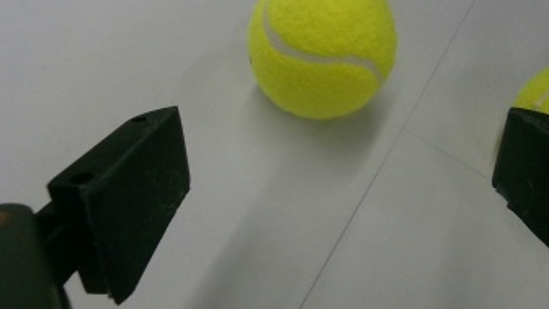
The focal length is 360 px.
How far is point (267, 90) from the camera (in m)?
0.155
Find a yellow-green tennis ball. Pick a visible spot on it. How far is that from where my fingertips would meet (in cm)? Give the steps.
Where the fingertips would meet: at (334, 140), depth ≈ 10.8 cm
Yellow-green tennis ball: at (322, 28), depth ≈ 13.1 cm
Ahead = object depth − fingertip depth = 13.1 − 10.8 = 2.3 cm
Right of the fingertips ≈ -0.3 cm
Down from the fingertips ≈ -4.2 cm
Straight-line distance = √(ahead² + right² + down²) = √(2.3² + (-0.3)² + (-4.2)²) = 4.8 cm
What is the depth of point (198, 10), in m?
0.207
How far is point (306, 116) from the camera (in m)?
0.160
